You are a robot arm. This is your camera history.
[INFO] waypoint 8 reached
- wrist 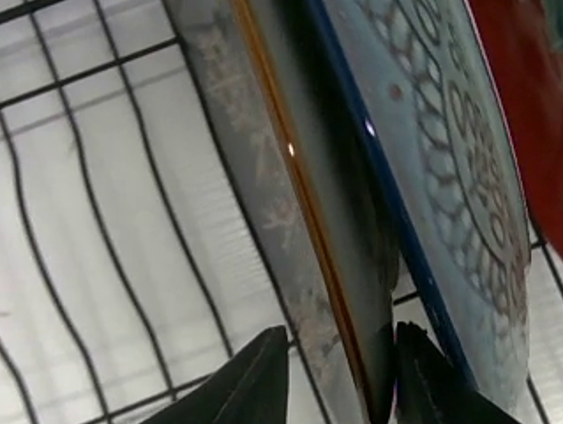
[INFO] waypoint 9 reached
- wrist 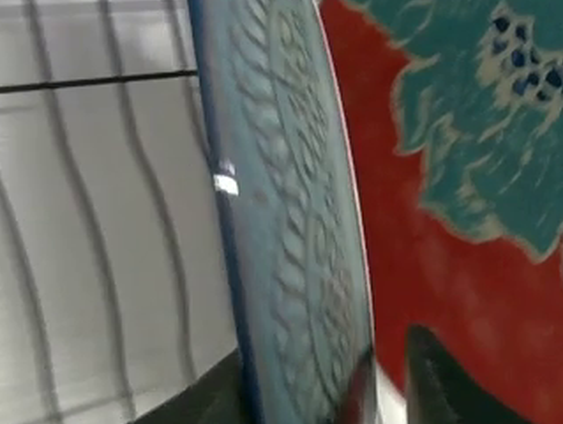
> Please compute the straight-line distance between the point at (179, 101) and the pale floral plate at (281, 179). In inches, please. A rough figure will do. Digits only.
8
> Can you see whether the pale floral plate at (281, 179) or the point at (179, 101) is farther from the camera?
point at (179, 101)
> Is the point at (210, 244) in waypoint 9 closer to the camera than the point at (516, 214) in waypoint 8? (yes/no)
no
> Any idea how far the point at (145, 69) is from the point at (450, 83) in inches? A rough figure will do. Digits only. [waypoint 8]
8
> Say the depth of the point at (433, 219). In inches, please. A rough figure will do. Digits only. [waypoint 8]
4
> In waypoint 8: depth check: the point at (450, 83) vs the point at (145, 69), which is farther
point at (145, 69)
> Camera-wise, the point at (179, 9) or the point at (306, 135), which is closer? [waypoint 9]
point at (306, 135)
